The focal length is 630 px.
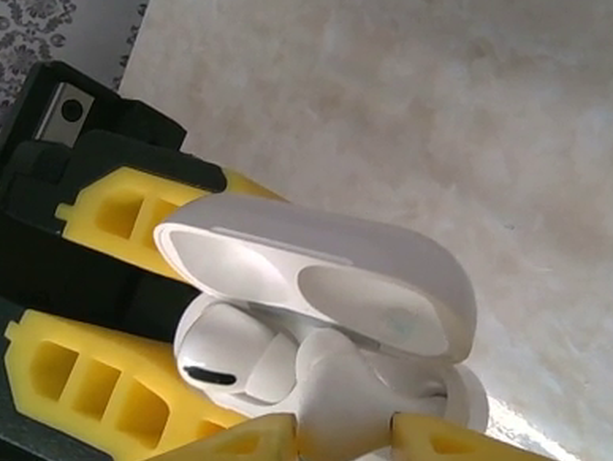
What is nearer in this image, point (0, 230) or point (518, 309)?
point (0, 230)

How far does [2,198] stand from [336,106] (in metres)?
0.320

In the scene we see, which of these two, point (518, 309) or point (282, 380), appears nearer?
point (282, 380)

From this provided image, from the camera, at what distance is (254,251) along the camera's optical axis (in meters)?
0.101

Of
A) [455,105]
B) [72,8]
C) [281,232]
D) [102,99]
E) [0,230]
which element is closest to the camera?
[281,232]

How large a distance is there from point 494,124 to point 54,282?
0.913 feet

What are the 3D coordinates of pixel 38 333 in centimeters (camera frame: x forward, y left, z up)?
(13.3, 5.6, -2.1)

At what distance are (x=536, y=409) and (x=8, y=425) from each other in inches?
11.19

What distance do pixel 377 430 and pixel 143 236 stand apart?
2.56 inches

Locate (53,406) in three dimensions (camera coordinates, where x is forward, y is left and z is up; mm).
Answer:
(128, 51, -35)

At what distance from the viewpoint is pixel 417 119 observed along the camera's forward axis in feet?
1.311

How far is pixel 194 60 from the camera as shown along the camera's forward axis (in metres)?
0.559

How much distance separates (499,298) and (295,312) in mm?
271

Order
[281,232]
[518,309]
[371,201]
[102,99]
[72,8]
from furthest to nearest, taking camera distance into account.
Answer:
1. [72,8]
2. [371,201]
3. [518,309]
4. [102,99]
5. [281,232]

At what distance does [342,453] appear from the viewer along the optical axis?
9.5 centimetres

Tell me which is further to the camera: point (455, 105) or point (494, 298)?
point (455, 105)

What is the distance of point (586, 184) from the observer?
1.069 feet

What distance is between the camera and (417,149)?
0.398 metres

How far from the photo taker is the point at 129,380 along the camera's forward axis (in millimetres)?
126

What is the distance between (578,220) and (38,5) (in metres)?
0.546

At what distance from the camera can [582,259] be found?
0.325 metres

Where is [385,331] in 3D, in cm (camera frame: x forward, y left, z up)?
(9.9, -1.3, -1.6)

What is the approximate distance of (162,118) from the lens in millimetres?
181
